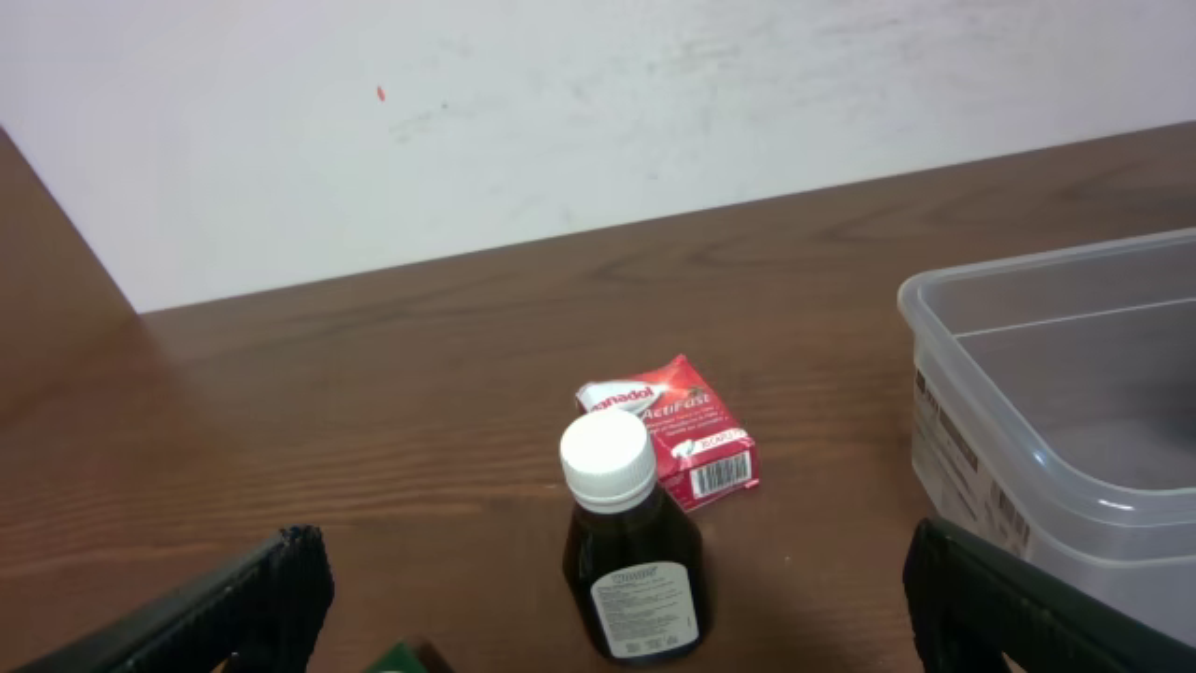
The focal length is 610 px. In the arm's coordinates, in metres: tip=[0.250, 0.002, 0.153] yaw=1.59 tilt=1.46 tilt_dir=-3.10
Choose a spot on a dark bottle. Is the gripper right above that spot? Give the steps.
Dark bottle: at (632, 548)
Spot straight below the gripper: below the image
Error right in the image ≈ -0.004 m
Error up in the image ≈ 0.073 m
Image right, in the arm's axes = (cos(yaw), sin(yaw)) = (cos(1.59), sin(1.59)) = (-0.019, 1.000)
Image up, in the arm's axes = (-sin(yaw), cos(yaw)) = (-1.000, -0.019)
Move = error right · image right + error up · image up = -0.004 · (-0.019, 1.000) + 0.073 · (-1.000, -0.019) = (-0.073, -0.005) m
Goal = tip + move = (0.250, 0.002) + (-0.073, -0.005) = (0.177, -0.003) m
Length of the move = √((-0.073)² + (-0.005)²) = 0.073 m
Lined up (within 0.02 m)? 0.073 ≥ 0.02, so no
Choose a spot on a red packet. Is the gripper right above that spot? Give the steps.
Red packet: at (707, 464)
Spot straight below the gripper: below the image
Error right in the image ≈ 0.030 m
Error up in the image ≈ 0.151 m
Image right, in the arm's axes = (cos(yaw), sin(yaw)) = (cos(1.59), sin(1.59)) = (-0.019, 1.000)
Image up, in the arm's axes = (-sin(yaw), cos(yaw)) = (-1.000, -0.019)
Move = error right · image right + error up · image up = 0.030 · (-0.019, 1.000) + 0.151 · (-1.000, -0.019) = (-0.152, 0.027) m
Goal = tip + move = (0.250, 0.002) + (-0.152, 0.027) = (0.098, 0.029) m
Length of the move = √((-0.152)² + 0.027²) = 0.154 m
Lined up (within 0.02 m)? 0.154 ≥ 0.02, so no
